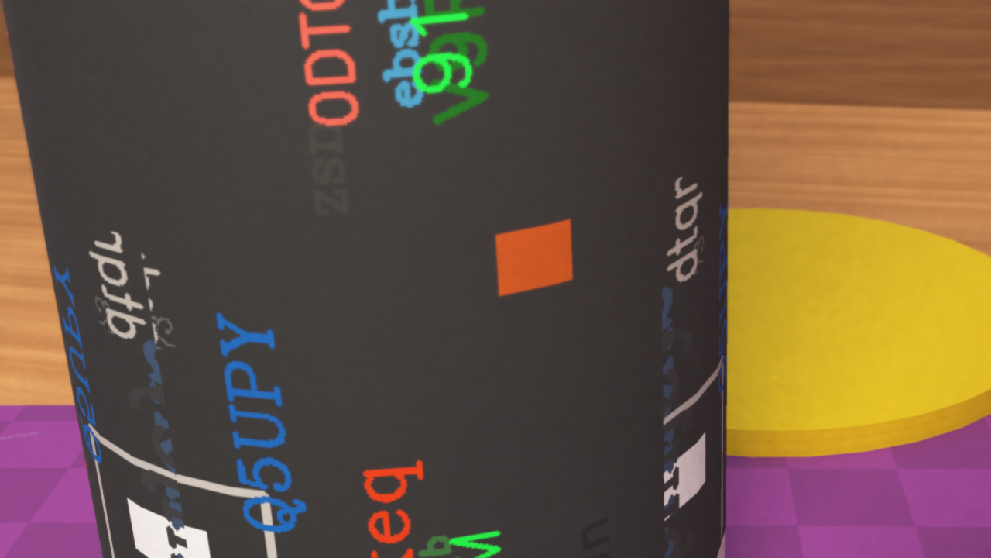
What is the depth value of the spot at (569, 101) (cm)?
11.3 cm

The spot at (967, 384) vs the spot at (497, 141): is the first one farther from the camera?
yes

The spot at (379, 411) nearer to the lens than the spot at (761, 494)?
yes

The spot at (58, 354) vs the spot at (143, 518), which is nearer the lens?
the spot at (143, 518)

What is the true 3D distance from the spot at (967, 384) to the spot at (58, 354) (cm)?
14.3 cm

